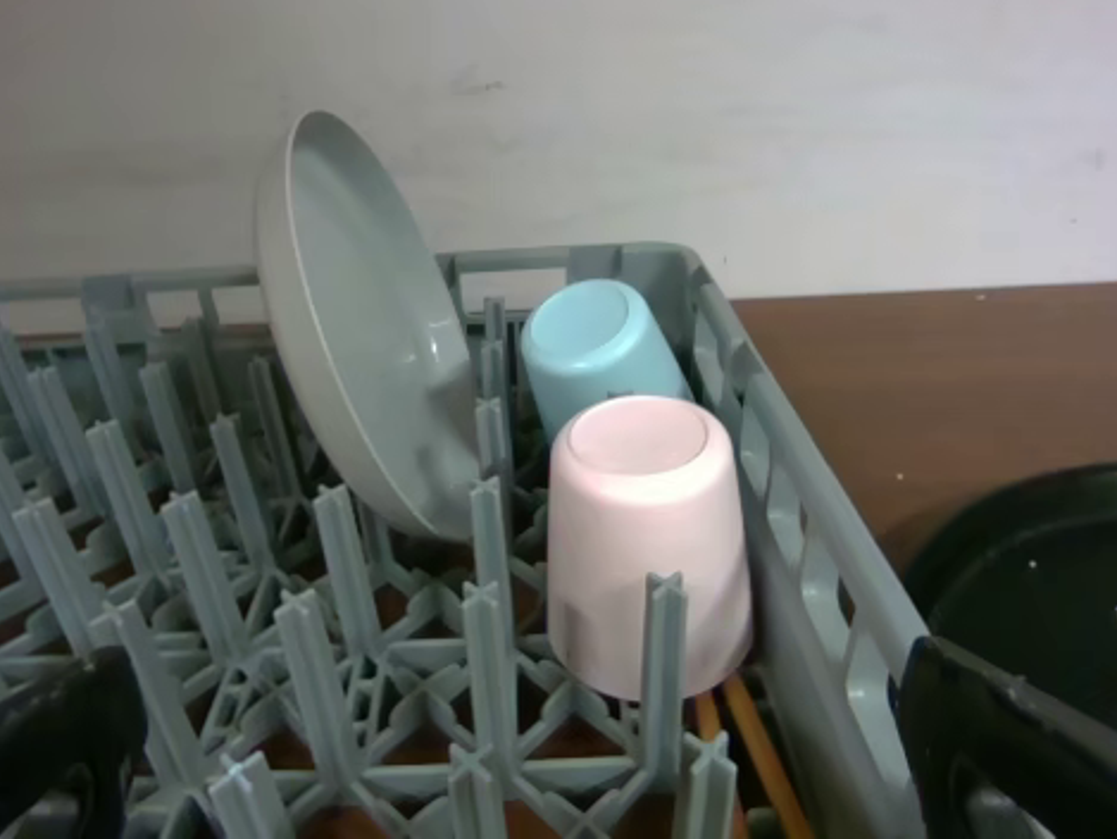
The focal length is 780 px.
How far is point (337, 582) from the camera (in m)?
0.276
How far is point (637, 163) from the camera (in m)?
0.572
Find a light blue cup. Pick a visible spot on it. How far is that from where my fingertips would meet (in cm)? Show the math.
Where the fingertips would meet: at (518, 684), depth ≈ 9.5 cm
Light blue cup: at (601, 358), depth ≈ 31.5 cm
Ahead = object depth - fingertip depth = 31.5 - 9.5 = 22.0 cm
Right of the fingertips ≈ 3.2 cm
Down from the fingertips ≈ -5.5 cm
Total distance = √(ahead² + right² + down²) = √(22.0² + 3.2² + (-5.5)²) = 22.9 cm
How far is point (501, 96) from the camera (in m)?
0.549
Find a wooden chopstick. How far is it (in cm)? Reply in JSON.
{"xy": [744, 709], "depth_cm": 26.1}
